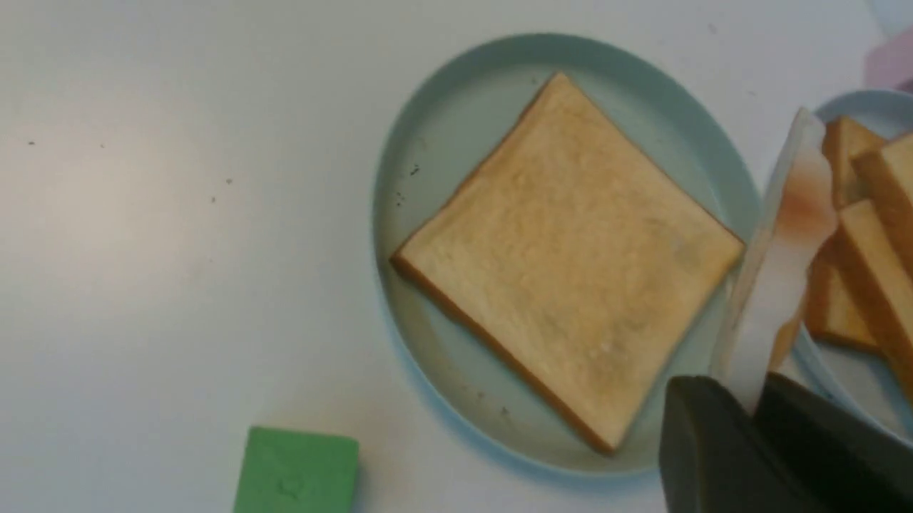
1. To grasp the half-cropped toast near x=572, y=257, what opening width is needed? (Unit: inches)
roughly 4.3 in
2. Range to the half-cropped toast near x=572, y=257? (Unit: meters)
roughly 0.264 m
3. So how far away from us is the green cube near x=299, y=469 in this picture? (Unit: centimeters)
roughly 20.1 cm
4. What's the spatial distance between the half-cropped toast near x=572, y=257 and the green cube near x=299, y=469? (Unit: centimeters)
roughly 13.2 cm
